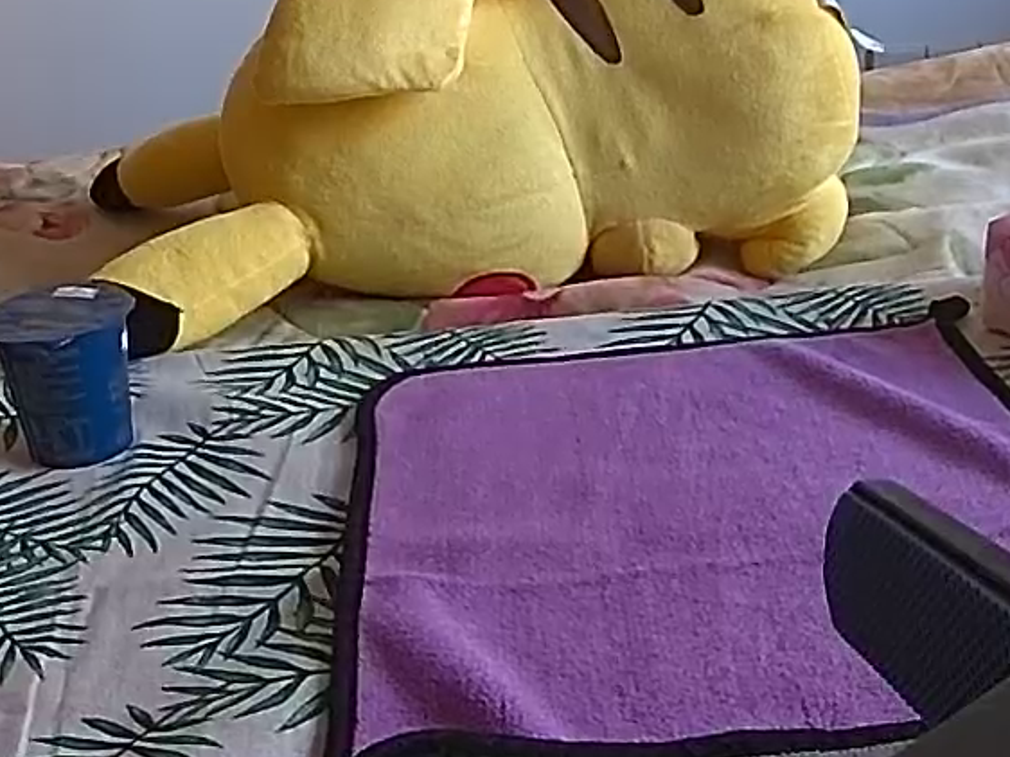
right or left: where does the blue cup have to go to get to the large yellow plush toy? Answer: right
Does the blue cup appear to the left or to the right of the purple towel located at (x=586, y=540) in the frame? Answer: left
To get the large yellow plush toy to the blue cup, which way does it have to go in the frame: down or up? Answer: down
does moving the purple towel located at (x=586, y=540) to the large yellow plush toy mean bringing it closer to the camera or farther from the camera? Answer: farther
Is the blue cup wider than what fits between fingers that open to 3 cm? Answer: yes
To get to the purple towel located at (x=586, y=540), what vertical direction in the photo does the blue cup need to move in? Answer: down
